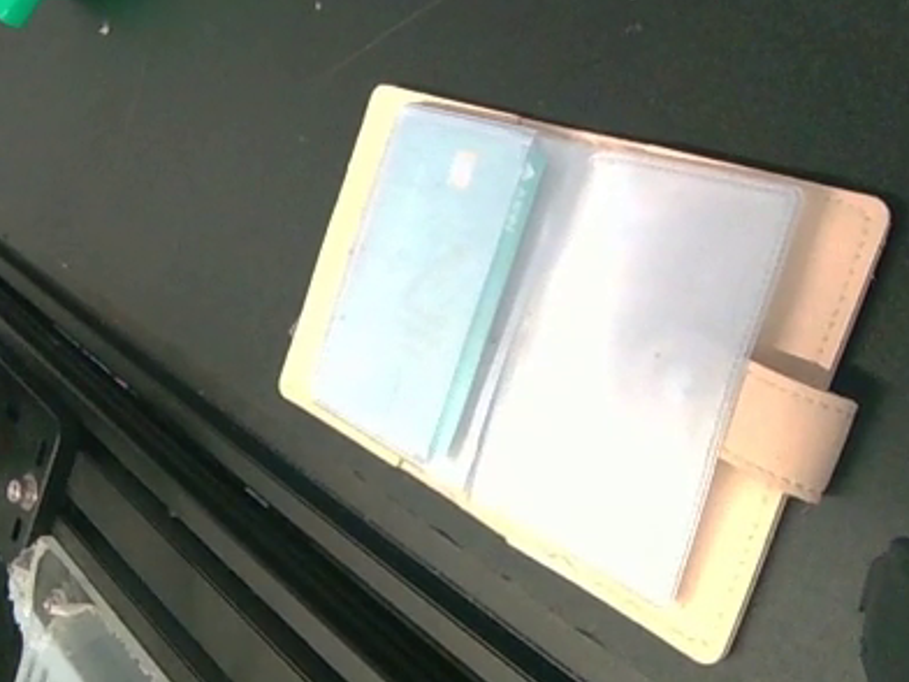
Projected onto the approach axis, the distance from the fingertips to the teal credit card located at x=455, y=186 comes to 17 centimetres.
